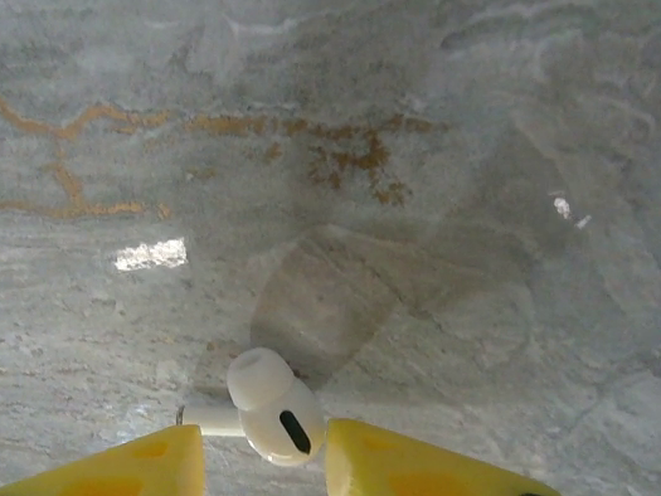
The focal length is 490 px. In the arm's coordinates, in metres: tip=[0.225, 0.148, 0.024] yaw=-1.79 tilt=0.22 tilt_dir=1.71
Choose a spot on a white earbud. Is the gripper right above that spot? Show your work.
White earbud: at (278, 417)
Where the gripper would land: (266, 444)
Error right in the picture ≈ 0.002 m
Error up in the picture ≈ 0.006 m
Picture right, in the arm's axes = (cos(yaw), sin(yaw)) = (cos(-1.79), sin(-1.79)) = (-0.217, -0.976)
Picture up, in the arm's axes = (-sin(yaw), cos(yaw)) = (0.976, -0.217)
Move = error right × picture right + error up × picture up = 0.002 × (-0.217, -0.976) + 0.006 × (0.976, -0.217) = (0.005, -0.003) m
New position = tip + move = (0.225, 0.148) + (0.005, -0.003) = (0.230, 0.145) m
Length of the move = √(0.005² + (-0.003)²) = 0.006 m
Lined up (within 0.02 m)? 0.006 < 0.02, so yes
